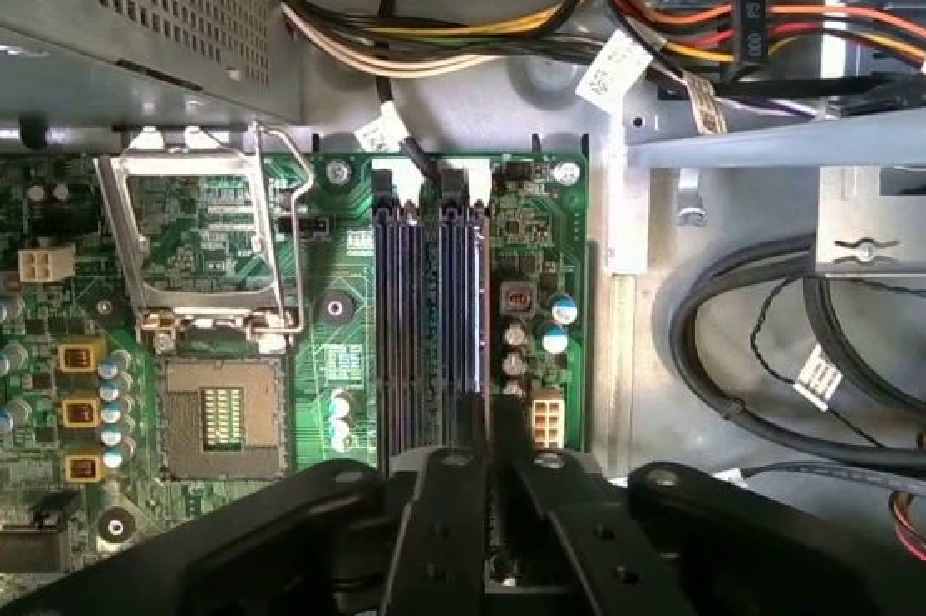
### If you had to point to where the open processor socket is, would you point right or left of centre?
left

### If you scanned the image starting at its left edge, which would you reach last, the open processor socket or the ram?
the ram

